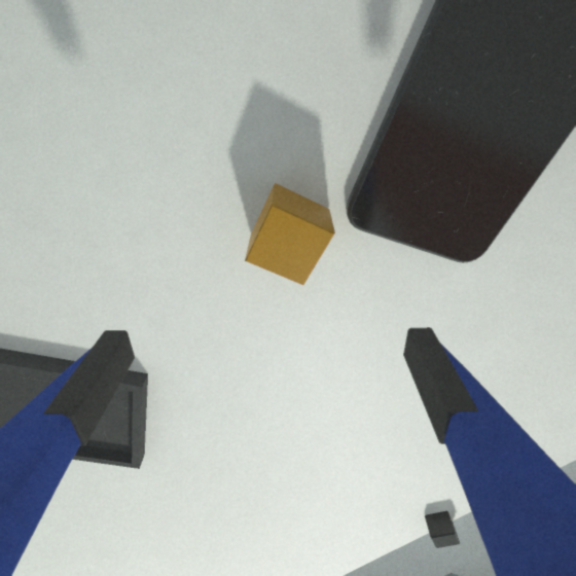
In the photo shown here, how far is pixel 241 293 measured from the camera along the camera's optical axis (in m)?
0.211

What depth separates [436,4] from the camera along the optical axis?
0.133m

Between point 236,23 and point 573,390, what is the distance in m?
0.303

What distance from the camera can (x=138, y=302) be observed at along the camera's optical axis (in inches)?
8.49

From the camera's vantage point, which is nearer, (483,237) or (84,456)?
(483,237)

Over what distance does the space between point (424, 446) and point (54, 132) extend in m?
0.320

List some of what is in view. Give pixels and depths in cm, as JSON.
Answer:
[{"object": "block", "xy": [290, 235], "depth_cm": 15.7}, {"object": "tray", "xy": [110, 427], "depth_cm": 27.6}, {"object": "phone", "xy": [470, 126], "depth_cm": 15.3}]

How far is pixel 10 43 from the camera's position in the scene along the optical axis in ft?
0.479

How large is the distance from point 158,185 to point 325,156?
0.082m

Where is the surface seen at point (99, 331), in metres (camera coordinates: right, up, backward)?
(-0.119, -0.028, -0.228)

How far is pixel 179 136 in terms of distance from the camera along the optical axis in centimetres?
16.4

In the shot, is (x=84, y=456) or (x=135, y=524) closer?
(x=84, y=456)

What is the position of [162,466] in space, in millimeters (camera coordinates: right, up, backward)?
(-108, -153, -310)

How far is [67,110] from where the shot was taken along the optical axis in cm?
15.9

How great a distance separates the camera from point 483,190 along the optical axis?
16.8cm

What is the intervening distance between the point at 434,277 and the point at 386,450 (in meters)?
0.165

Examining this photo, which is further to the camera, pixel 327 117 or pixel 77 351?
pixel 77 351

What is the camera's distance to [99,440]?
0.286 m
